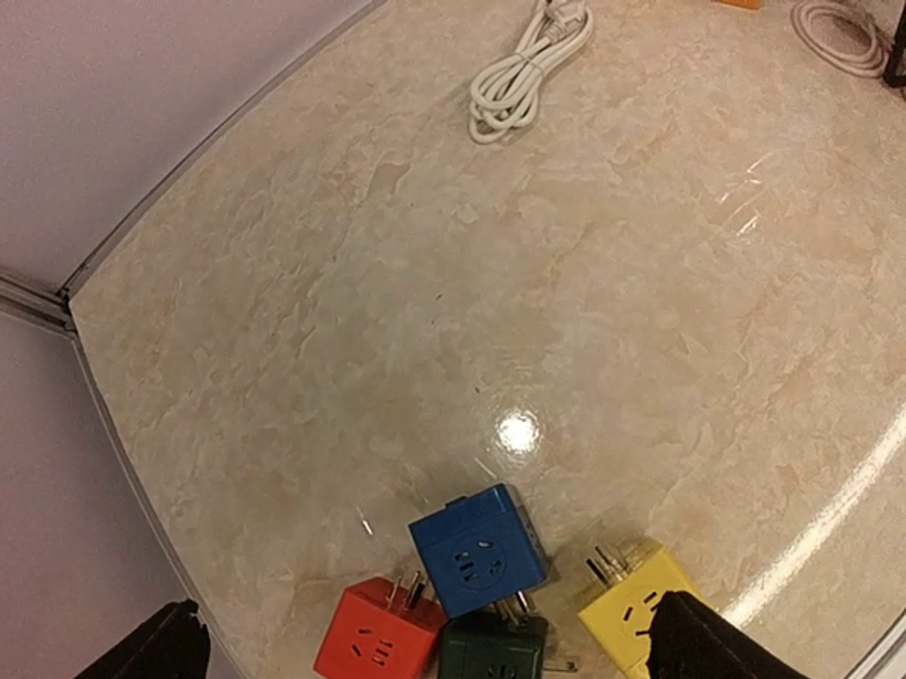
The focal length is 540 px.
lens-to-plug @ [385, 626] distance: 0.278 m
left/right shift for the plug @ [385, 626]: 0.020 m left
